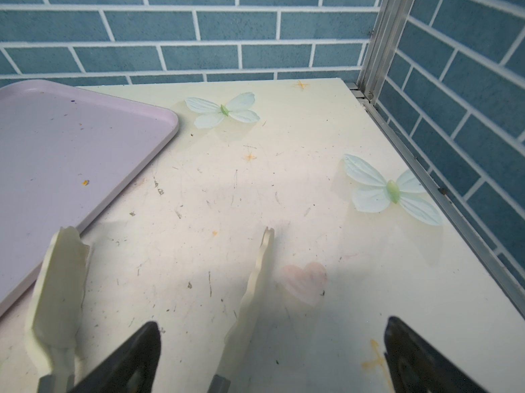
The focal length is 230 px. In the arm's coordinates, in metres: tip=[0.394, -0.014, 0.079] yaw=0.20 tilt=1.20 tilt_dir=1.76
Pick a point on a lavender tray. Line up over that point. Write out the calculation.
Lavender tray: pixel (28, 157)
Going straight down, the gripper lands at: (263, 362)
Offset right in the picture ≈ -0.254 m
Offset up in the picture ≈ 0.172 m
Picture right, in the arm's axes = (cos(yaw), sin(yaw)) = (cos(0.20), sin(0.20)) = (0.980, 0.199)
Picture up, in the arm's axes = (-sin(yaw), cos(yaw)) = (-0.199, 0.980)
Move = offset right × picture right + offset up × picture up = -0.254 × (0.980, 0.199) + 0.172 × (-0.199, 0.980) = (-0.283, 0.118) m
New position = tip + move = (0.394, -0.014) + (-0.283, 0.118) = (0.111, 0.104) m
Length of the move = √((-0.283)² + 0.118²) = 0.307 m
Already lined up (within 0.02 m)? 0.307 ≥ 0.02, so no
